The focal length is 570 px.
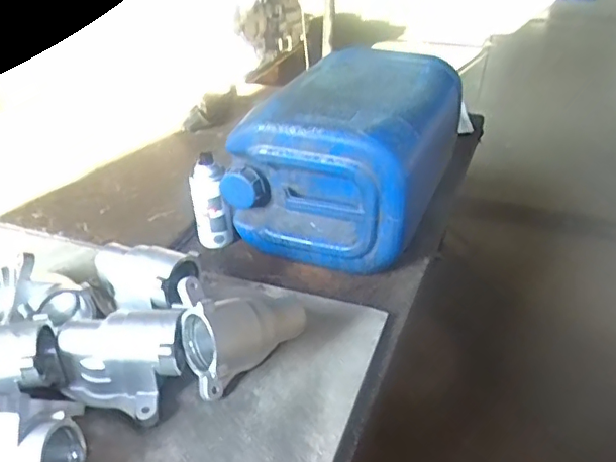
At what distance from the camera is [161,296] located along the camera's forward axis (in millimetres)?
705

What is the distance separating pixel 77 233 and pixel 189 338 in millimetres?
441

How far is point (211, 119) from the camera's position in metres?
1.364

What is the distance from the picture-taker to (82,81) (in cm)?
255.2

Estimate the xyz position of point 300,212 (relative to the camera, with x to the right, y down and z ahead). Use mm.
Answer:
(-12, -29, 868)

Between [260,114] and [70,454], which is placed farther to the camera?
[260,114]

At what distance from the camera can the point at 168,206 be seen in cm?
105.3

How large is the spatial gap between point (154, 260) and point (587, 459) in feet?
3.284

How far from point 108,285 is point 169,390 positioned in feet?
0.583

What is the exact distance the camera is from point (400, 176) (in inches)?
30.10

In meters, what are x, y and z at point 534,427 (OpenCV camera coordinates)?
(0.505, 0.438, 1.261)

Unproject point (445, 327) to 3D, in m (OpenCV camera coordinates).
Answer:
(0.335, 0.234, 1.374)

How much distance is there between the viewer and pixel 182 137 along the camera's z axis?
4.345ft

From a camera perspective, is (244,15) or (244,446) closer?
(244,446)

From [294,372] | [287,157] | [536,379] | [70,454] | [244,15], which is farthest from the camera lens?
[244,15]

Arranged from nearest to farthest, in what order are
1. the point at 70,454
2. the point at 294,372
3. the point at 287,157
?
1. the point at 70,454
2. the point at 294,372
3. the point at 287,157

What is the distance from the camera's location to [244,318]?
0.599 meters

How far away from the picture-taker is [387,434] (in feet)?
4.018

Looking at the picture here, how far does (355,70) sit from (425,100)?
15.8 cm

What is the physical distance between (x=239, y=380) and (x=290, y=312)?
0.352ft

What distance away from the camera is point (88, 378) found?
0.629 meters

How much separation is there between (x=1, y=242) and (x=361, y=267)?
58.4 cm

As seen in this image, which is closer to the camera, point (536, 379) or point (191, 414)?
point (191, 414)
